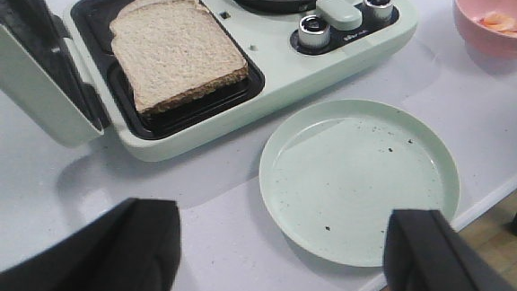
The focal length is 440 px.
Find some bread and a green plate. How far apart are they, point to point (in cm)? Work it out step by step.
Bread: at (174, 54), depth ≈ 42.4 cm
Green plate: at (347, 162), depth ≈ 44.2 cm
Difference in the image plane ≈ 19.9 cm
Depth difference = 44.2 - 42.4 = 1.8 cm
Total distance = sqrt(difference in the image plane^2 + depth difference^2) = sqrt(19.9^2 + 1.8^2) = 20.0 cm
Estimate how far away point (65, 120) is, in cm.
32.3
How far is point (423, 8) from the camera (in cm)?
60.2
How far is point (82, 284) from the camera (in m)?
0.079
